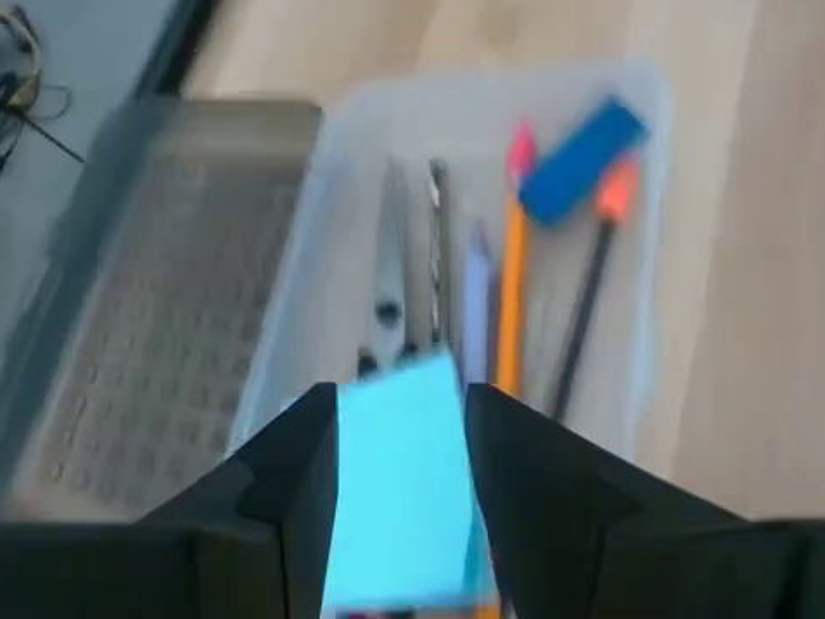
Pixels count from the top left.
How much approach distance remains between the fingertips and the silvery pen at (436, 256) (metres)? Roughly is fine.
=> around 0.13 metres
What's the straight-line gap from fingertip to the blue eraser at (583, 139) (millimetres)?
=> around 150 millimetres
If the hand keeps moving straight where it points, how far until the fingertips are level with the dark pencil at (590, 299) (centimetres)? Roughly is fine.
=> around 10 centimetres
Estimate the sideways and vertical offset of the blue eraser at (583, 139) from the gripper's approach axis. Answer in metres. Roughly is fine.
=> right by 0.08 metres / up by 0.05 metres
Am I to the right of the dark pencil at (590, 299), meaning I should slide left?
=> no
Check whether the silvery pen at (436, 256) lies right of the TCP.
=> yes
